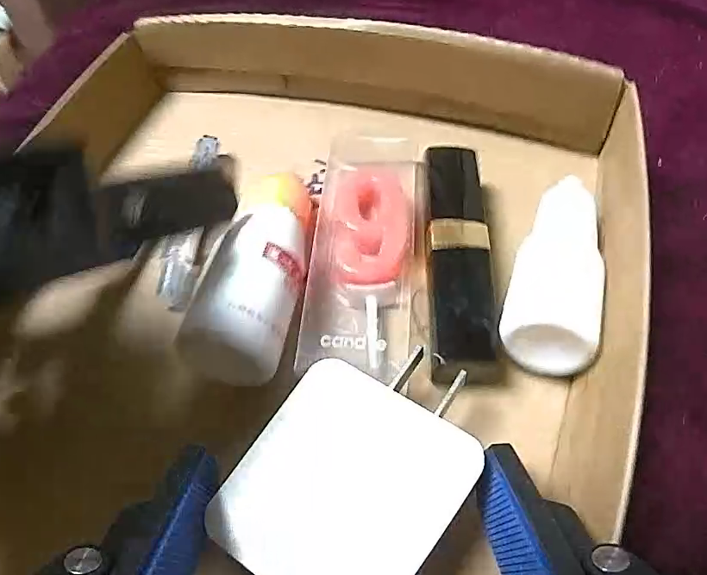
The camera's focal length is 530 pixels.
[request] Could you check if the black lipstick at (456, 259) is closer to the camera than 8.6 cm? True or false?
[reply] False.
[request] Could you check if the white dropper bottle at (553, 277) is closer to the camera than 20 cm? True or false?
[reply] True.
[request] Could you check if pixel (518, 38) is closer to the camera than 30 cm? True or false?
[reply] True.
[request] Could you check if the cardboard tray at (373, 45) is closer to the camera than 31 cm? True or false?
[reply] True.
